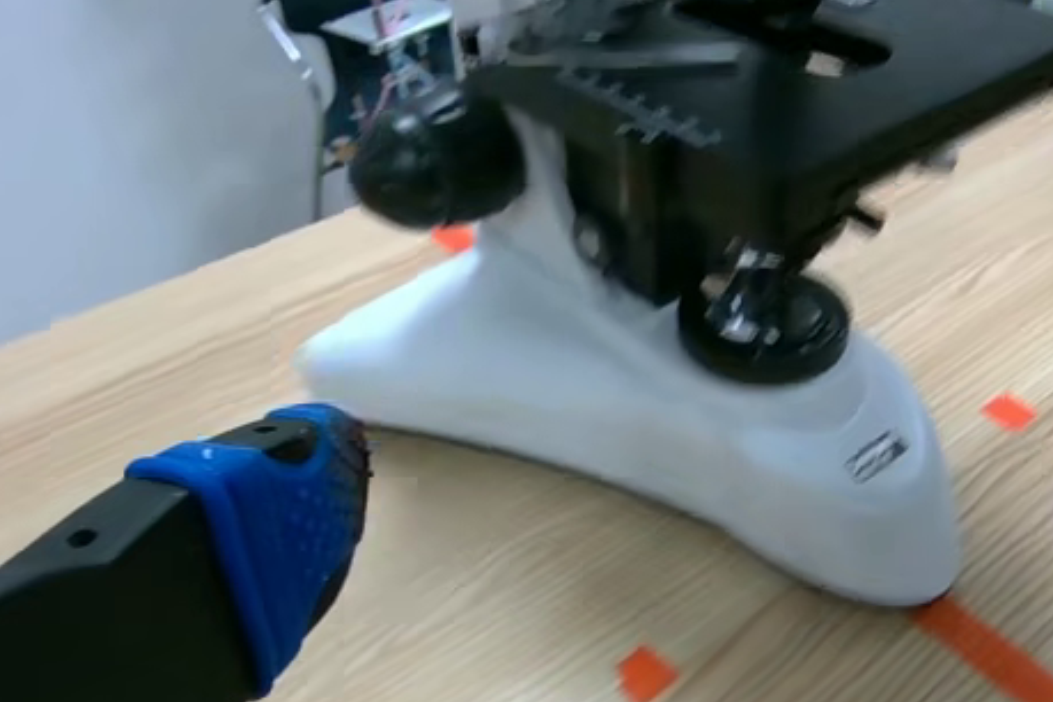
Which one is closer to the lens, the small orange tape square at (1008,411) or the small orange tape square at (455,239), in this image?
It's the small orange tape square at (1008,411).

